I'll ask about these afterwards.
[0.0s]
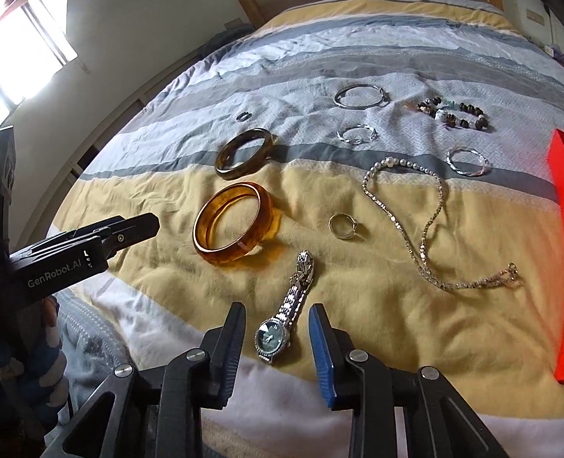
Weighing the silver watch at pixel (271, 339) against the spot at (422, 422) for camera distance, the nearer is the spot at (422, 422).
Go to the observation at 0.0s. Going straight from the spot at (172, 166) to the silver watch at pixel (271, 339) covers 30.4 cm.
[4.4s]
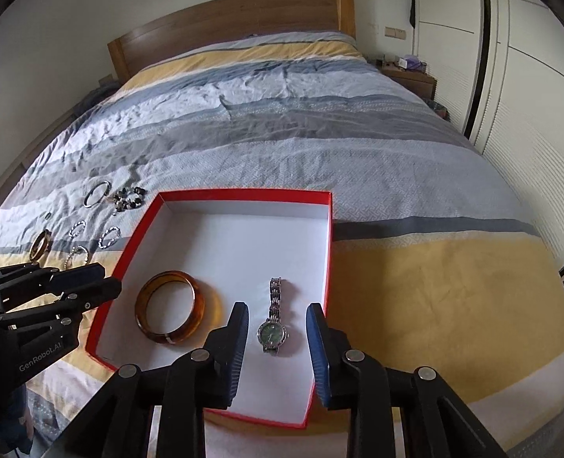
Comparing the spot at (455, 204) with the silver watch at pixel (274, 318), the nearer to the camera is the silver watch at pixel (274, 318).
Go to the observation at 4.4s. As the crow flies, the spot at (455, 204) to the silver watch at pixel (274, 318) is 26.3 cm.
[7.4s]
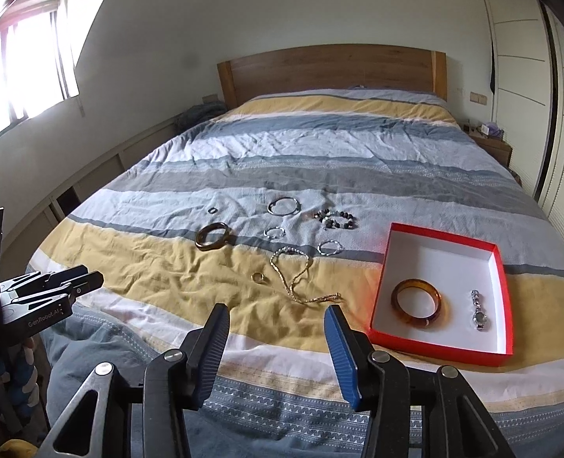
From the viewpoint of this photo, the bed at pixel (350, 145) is 81.5 cm away.
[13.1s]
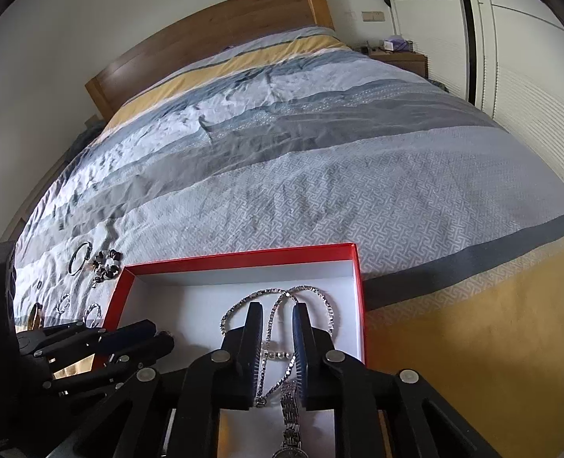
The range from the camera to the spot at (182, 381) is 6.5 cm.
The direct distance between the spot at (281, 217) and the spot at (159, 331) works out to 15.2 cm.
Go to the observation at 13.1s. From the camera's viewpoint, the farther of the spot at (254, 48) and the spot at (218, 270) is the spot at (254, 48).
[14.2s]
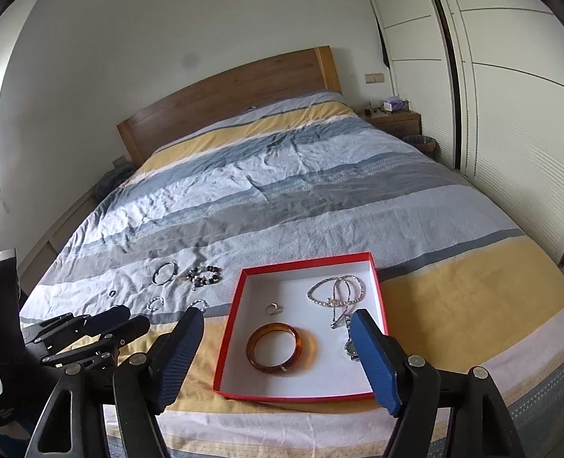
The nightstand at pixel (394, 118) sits 146.4 cm from the camera.
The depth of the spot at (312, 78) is 158.4 cm.
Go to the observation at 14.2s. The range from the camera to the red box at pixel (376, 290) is 30.2 cm.
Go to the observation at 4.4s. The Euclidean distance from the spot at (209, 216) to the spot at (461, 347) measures 29.9 cm.
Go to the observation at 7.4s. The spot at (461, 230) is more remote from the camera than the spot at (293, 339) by 9.1 cm.
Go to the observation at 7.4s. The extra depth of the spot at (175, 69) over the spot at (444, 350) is 154.7 cm.
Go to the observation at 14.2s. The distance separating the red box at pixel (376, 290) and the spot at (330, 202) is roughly 27.4 cm.
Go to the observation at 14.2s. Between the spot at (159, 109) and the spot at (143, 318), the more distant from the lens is the spot at (159, 109).
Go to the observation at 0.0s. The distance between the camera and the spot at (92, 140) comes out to 105.6 cm.
